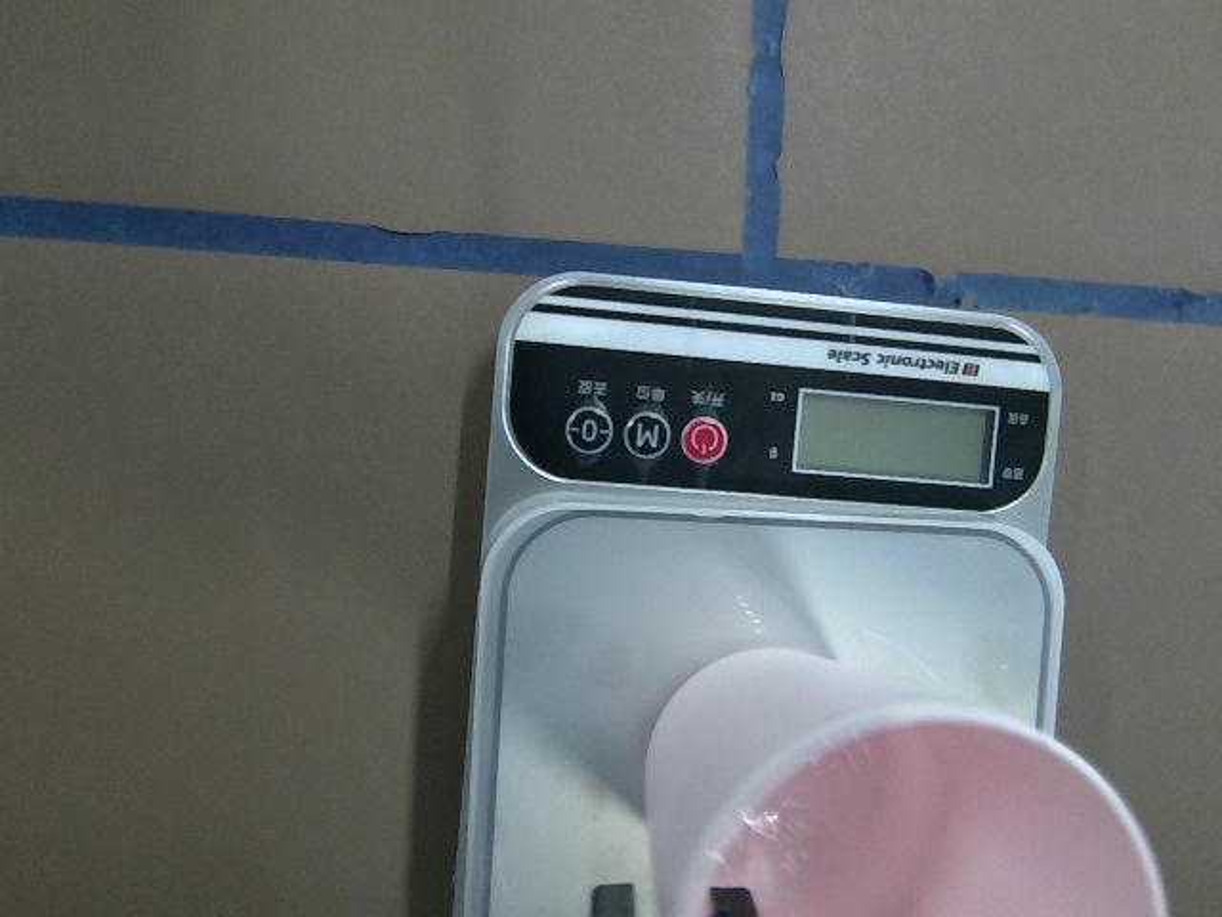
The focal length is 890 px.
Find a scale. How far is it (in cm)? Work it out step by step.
Pixel: (732, 469)
Opposite edges: (480, 592), (1061, 636)
Size in the image = sqrt((1061 - 480)^2 + (636 - 592)^2) = 583 px
True size: about 14.4 cm
Depth = focal length * true size / size in the image = 890 * 14.4 / 583 = 22.0 cm
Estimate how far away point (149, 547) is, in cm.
22.8
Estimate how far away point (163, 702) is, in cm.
23.0
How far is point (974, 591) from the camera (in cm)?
21.9
